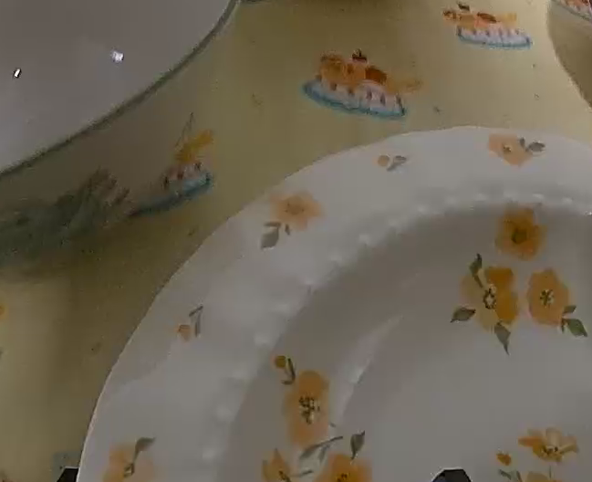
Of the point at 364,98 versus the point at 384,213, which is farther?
the point at 364,98

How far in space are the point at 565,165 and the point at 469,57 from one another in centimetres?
9.4

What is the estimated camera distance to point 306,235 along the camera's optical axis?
0.394 ft

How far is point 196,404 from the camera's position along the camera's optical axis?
0.100 meters

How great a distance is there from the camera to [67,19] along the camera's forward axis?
15.3 cm

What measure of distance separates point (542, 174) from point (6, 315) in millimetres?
149

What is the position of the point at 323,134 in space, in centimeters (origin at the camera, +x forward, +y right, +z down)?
(18.3, 0.9, -3.5)

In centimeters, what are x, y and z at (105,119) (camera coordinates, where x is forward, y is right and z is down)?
(8.5, -3.0, -2.0)

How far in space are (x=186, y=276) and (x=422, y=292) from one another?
0.179 feet

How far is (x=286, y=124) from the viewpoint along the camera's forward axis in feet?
0.606

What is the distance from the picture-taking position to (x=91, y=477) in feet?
0.300

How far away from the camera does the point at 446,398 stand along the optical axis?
0.128m

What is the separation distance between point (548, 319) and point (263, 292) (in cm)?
7.8

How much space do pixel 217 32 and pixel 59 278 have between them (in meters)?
0.086

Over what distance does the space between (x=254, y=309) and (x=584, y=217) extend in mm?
87

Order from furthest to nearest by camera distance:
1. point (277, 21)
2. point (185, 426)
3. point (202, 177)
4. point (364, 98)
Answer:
point (277, 21)
point (364, 98)
point (202, 177)
point (185, 426)

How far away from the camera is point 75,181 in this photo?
0.093 meters

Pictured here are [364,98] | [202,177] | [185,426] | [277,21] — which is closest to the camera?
[185,426]

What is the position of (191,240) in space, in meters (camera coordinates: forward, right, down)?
(0.157, -0.029, 0.000)

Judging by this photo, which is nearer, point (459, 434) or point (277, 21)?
point (459, 434)

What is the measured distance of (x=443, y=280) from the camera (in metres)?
0.131

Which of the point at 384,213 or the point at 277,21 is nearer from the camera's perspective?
the point at 384,213

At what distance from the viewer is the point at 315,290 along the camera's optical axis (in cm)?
11.4
